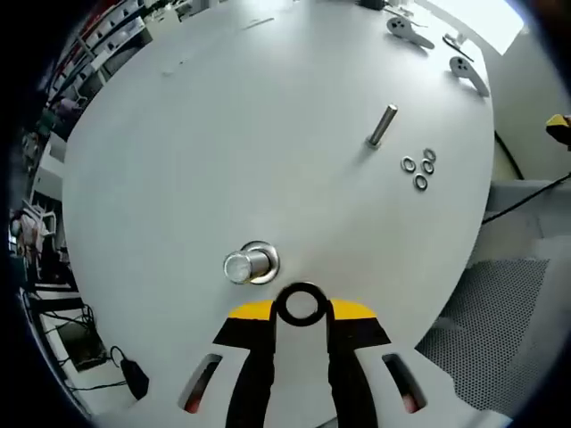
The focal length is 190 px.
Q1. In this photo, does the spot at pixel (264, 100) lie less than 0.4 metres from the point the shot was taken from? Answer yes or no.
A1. yes

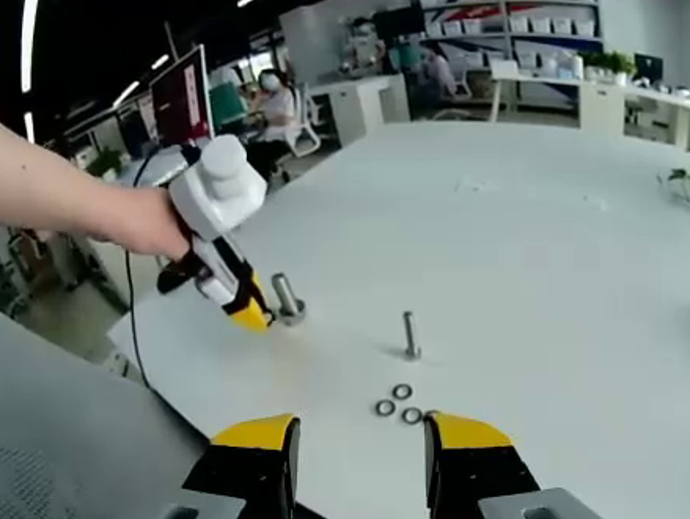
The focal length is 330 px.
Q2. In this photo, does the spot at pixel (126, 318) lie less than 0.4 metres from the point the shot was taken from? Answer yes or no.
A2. no

